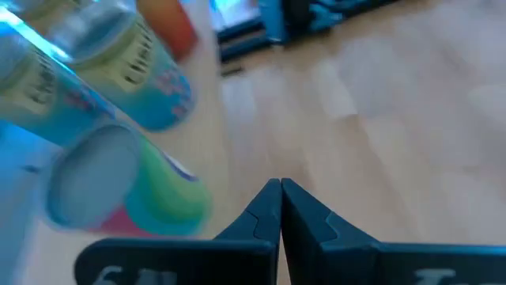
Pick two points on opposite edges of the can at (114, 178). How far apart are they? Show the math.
True size ≈ 10.2 cm
Edge pixels: (51, 170), (207, 190)
Size in pixels = √((207 - 51)² + (190 - 170)²) = 157 px
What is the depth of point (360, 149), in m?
0.34
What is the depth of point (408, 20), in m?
0.42
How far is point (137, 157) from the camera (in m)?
0.13
